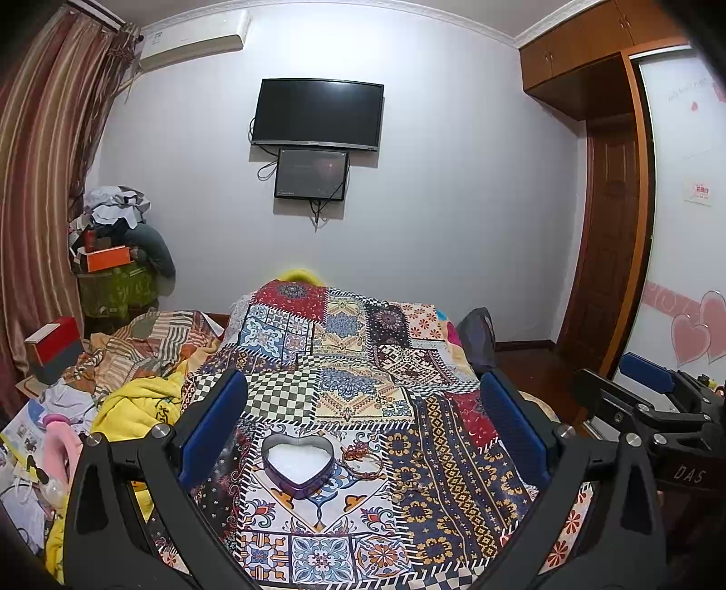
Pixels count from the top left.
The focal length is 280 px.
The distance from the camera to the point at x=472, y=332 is 166.0 cm.
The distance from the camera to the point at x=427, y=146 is 149.0 cm.
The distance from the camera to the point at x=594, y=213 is 153.5 cm.
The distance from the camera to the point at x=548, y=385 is 153.7 cm.
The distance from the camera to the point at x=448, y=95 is 139.5 cm.
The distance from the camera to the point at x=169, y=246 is 146.6 cm.
